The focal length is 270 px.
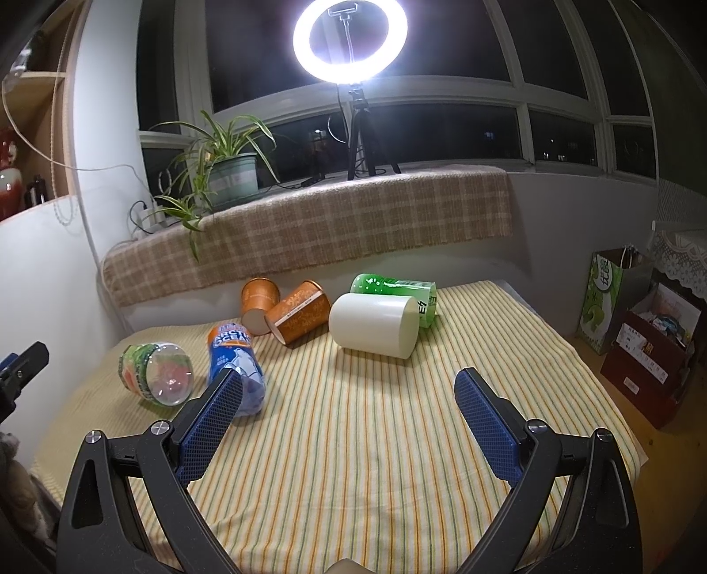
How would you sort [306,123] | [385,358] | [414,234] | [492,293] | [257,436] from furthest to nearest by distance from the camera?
[306,123]
[414,234]
[492,293]
[385,358]
[257,436]

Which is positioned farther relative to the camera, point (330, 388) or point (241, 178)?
point (241, 178)

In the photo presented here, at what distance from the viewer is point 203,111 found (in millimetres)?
442

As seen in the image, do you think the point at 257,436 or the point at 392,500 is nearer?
the point at 392,500

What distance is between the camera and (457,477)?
17.0cm

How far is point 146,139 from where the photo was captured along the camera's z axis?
64.5 cm

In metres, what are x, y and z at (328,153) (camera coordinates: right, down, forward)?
(-0.089, -0.646, 1.135)

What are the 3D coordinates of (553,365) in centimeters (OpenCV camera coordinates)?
(23.7, 8.3, 24.0)

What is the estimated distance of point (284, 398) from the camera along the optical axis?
0.292 m

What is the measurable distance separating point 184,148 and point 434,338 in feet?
4.239

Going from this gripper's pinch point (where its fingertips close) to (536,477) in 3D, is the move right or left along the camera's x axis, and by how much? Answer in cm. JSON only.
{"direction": "right", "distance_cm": 4.5}

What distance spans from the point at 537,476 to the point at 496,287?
43.7 cm

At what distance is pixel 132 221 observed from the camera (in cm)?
60.9

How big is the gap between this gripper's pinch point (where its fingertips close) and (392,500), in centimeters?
13.4

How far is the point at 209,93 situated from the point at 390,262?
4.026 feet

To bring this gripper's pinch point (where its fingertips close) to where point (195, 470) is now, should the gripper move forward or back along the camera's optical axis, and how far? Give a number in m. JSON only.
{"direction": "back", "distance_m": 0.067}

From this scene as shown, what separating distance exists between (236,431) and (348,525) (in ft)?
0.522

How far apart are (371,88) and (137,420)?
1.355m

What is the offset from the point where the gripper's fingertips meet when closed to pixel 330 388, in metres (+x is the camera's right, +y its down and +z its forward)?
(-0.021, 0.071, 0.168)

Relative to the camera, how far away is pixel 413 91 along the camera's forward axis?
959mm

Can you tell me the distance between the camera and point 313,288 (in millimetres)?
395

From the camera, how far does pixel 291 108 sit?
3.236 ft

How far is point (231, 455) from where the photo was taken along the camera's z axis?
8.69 inches

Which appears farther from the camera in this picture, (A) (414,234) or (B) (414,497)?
(A) (414,234)

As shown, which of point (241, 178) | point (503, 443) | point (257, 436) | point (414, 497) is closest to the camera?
point (503, 443)

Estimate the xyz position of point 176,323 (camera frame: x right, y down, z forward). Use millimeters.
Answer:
(-401, 69, 544)

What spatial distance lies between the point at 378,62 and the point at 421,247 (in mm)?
394
